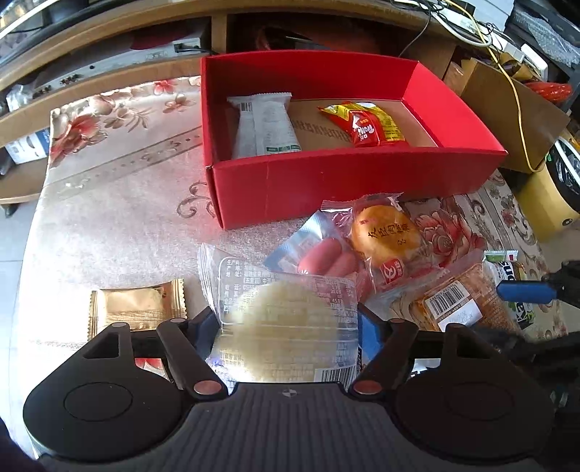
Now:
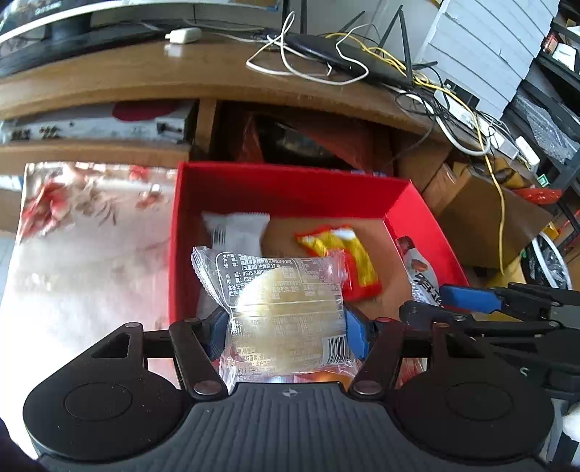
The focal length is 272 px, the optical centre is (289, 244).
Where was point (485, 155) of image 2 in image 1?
[488, 47]
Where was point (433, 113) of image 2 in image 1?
[429, 9]
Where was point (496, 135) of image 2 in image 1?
[498, 38]
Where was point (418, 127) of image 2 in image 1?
[417, 21]
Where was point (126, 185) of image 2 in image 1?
[152, 99]
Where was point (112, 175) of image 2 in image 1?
[138, 93]
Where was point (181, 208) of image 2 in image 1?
[208, 81]
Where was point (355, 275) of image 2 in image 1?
[381, 132]
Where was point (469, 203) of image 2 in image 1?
[483, 92]
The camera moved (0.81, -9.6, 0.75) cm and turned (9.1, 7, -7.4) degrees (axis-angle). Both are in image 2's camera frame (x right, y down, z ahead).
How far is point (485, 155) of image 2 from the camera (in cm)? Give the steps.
Same point in image 1: (488, 47)
Lens distortion: too large to triangulate
Depth ≈ 38.3 cm
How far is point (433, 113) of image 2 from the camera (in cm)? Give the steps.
Same point in image 1: (429, 9)
Lens distortion: too large to triangulate
Depth ≈ 33.5 cm
